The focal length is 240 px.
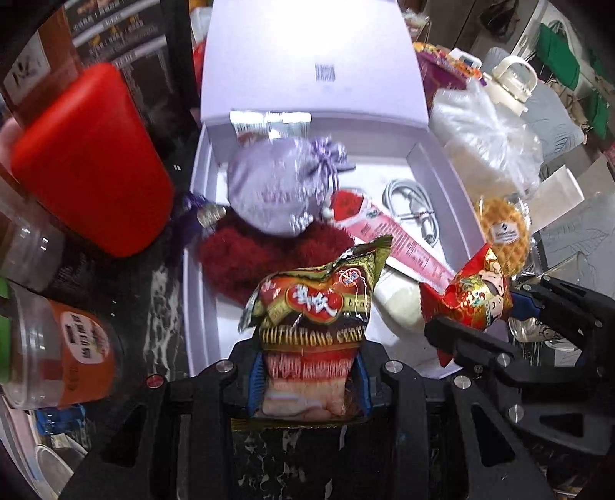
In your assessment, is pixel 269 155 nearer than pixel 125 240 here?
Yes

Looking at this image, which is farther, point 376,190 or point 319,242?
point 376,190

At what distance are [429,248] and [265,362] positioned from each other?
174 millimetres

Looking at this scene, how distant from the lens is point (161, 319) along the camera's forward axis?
0.16 meters

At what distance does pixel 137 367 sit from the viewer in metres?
0.15

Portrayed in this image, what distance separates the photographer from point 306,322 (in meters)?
0.09

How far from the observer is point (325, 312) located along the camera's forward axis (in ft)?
0.30

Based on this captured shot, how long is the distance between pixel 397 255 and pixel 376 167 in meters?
0.11

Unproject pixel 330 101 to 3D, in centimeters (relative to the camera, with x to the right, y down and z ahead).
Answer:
(2.1, -14.0, 17.4)

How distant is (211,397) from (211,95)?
21.4cm

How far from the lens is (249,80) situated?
0.515 feet

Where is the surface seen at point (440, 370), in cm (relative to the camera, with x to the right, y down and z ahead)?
(9.5, 7.8, 13.4)

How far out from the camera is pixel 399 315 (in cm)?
16.8

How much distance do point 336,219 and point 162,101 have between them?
20.5 cm

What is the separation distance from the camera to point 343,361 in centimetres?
8.4

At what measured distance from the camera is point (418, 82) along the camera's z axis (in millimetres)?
177

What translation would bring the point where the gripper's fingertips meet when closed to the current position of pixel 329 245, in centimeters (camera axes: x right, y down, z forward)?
(1.4, -4.3, 0.3)

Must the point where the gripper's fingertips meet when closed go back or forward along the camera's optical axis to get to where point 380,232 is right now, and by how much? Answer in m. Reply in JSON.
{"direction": "forward", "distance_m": 0.055}

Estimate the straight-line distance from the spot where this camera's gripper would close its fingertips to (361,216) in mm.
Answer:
106

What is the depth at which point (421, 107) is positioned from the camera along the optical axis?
185mm

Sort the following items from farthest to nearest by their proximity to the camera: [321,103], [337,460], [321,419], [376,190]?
[376,190]
[321,103]
[337,460]
[321,419]

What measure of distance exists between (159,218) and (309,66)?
191 mm

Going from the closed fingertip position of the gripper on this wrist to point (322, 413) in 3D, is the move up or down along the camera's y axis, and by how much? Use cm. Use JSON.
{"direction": "down", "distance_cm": 2.3}

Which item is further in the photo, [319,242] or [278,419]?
[319,242]

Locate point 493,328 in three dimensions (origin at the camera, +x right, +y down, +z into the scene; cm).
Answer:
(15.3, 5.6, 14.2)

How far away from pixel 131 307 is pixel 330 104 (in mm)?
250

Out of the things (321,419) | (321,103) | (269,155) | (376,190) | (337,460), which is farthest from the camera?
(376,190)
